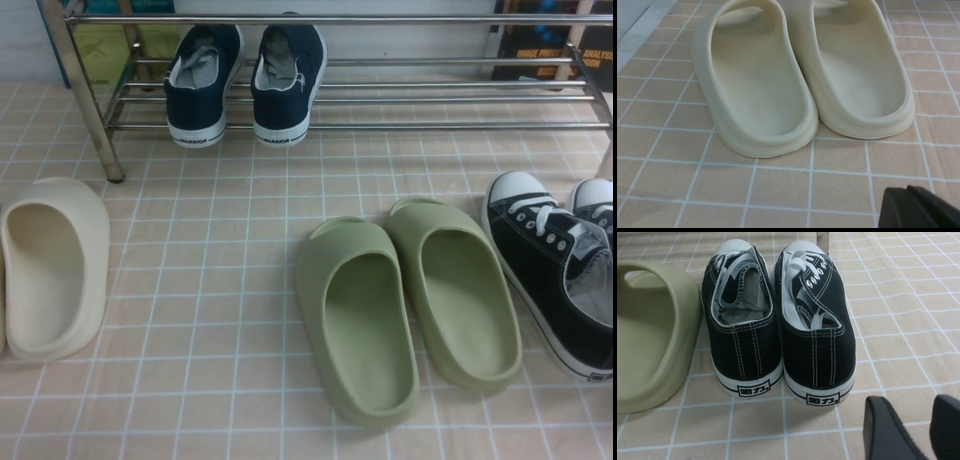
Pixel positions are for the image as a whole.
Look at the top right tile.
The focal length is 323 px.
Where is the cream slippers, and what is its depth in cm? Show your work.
Position in the image: (798, 71)
Endpoints: (701, 87), (897, 52)
Apparent size = sqrt((897 - 701)^2 + (87 - 52)^2) = 199 px
Physical size: about 19.8 cm
Distance from the camera = focal length * physical size / apparent size = 323 * 19.8 / 199 = 32.1 cm
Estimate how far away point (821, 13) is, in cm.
36.7
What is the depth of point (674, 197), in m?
0.257
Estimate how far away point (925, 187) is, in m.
0.257
